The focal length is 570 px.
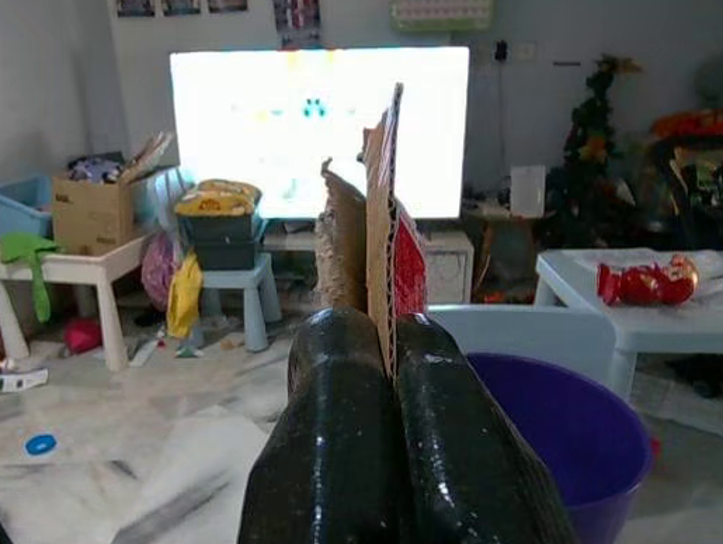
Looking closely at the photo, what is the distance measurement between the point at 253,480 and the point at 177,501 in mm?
1381

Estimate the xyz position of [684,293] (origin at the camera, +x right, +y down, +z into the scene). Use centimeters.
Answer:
(65.1, 4.3, 117.4)

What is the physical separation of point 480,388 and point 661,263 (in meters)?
1.53

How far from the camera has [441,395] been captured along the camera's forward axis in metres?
0.07

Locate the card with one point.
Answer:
[382,234]

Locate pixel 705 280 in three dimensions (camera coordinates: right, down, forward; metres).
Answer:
(0.774, 0.019, 1.313)

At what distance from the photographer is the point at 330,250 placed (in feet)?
0.42

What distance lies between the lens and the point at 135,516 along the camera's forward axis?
123.7cm

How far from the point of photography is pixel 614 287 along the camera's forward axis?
1.19 m

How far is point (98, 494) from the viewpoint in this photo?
4.280 feet

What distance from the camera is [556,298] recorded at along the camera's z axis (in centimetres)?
148.2

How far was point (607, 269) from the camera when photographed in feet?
4.00

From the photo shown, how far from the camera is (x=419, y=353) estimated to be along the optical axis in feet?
0.25
